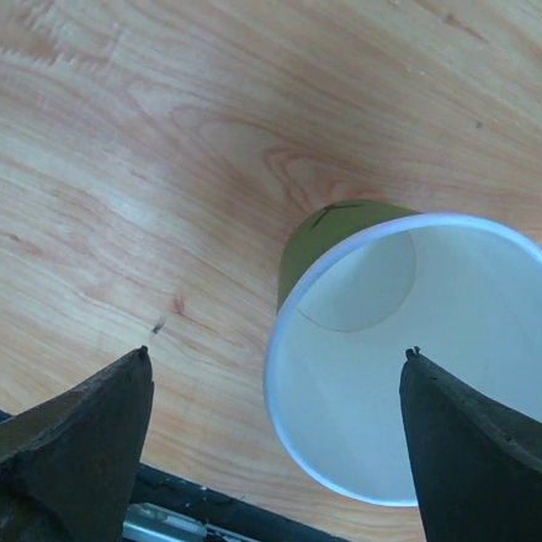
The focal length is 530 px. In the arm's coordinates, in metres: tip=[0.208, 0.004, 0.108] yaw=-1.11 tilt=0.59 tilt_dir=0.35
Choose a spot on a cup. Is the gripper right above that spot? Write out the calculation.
Cup: pixel (403, 277)
Going straight down, the gripper lands at: (275, 363)
Gap right in the picture ~ 0.068 m
Gap up in the picture ~ -0.003 m
Picture right, in the arm's axes = (cos(yaw), sin(yaw)) = (cos(-1.11), sin(-1.11)) = (0.445, -0.896)
Picture up, in the arm's axes = (-sin(yaw), cos(yaw)) = (0.896, 0.445)
Move = gap right * picture right + gap up * picture up = 0.068 * (0.445, -0.896) + (-0.003) * (0.896, 0.445) = (0.028, -0.062) m
Goal = tip + move = (0.208, 0.004) + (0.028, -0.062) = (0.236, -0.058) m
Distance to move = sqrt(0.028**2 + (-0.062)**2) = 0.068 m
Lined up (within 0.02 m)? 0.068 >= 0.02, so no
